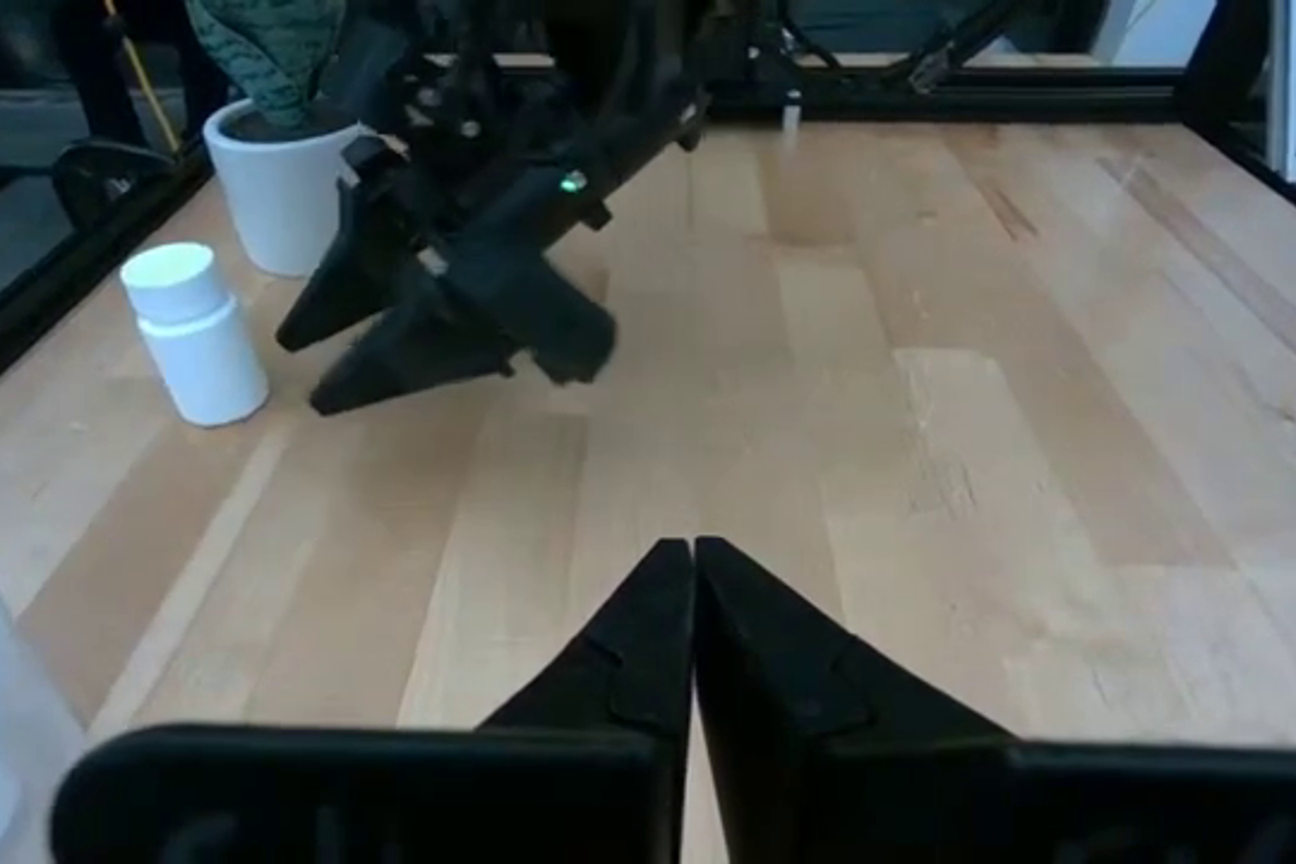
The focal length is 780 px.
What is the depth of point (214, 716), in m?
0.234
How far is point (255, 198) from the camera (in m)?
0.402
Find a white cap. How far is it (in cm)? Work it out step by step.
Pixel: (174, 286)
Endpoints: (131, 300), (217, 268)
Size in the image = sqrt((217 - 131)^2 + (300 - 268)^2) = 92 px
Actual size: about 3.4 cm
Depth = focal length * actual size / size in the image = 780 * 3.4 / 92 = 28.8 cm
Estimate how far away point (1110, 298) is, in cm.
40.2
